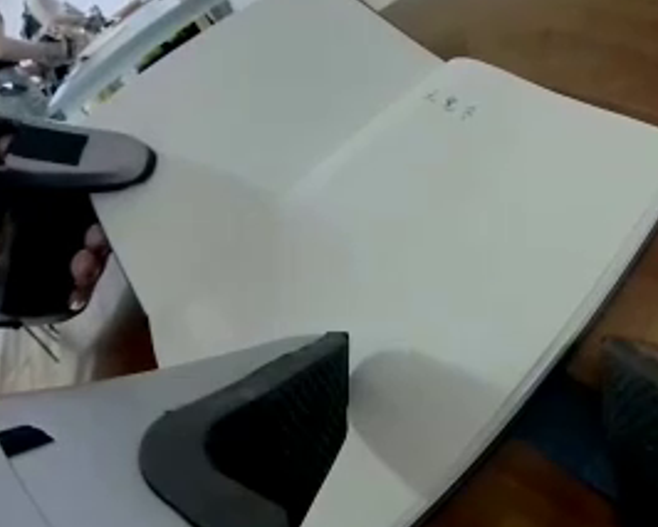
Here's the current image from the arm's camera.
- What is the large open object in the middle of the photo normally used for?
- Writing or drawing in
- How far is it from the surface at column 414, row 473 over to the notebook near column 397, row 176?
- 4.3 inches.
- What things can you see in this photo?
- An open notebook, parts of a gripper with dark pads, some fingertips, a brown wooden surface and some clutter in the background.
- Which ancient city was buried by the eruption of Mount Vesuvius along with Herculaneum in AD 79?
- Pompeii was buried along with Herculaneum.
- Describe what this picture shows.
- A notebook lies open over a brown wooden surface, its pages blank apart from a few small handwritten marks, with grey and black gripper parts reaching in from the left and bottom.
